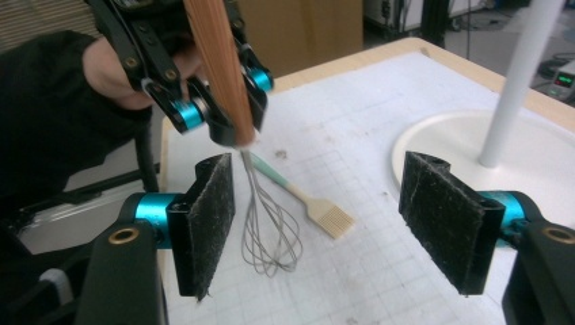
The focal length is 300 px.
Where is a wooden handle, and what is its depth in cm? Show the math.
Pixel: (219, 65)
Opposite edges: (207, 75), (239, 66)
Apparent size = sqrt((239 - 207)^2 + (75 - 66)^2) = 33 px
Actual size ≈ 1.6 cm
Depth = focal length * actual size / apparent size = 300 * 1.6 / 33 = 14.5 cm
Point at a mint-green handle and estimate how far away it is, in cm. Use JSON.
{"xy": [265, 168], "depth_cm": 39.9}
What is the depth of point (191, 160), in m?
0.455
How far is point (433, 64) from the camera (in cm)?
53.3
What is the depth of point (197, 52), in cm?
22.6
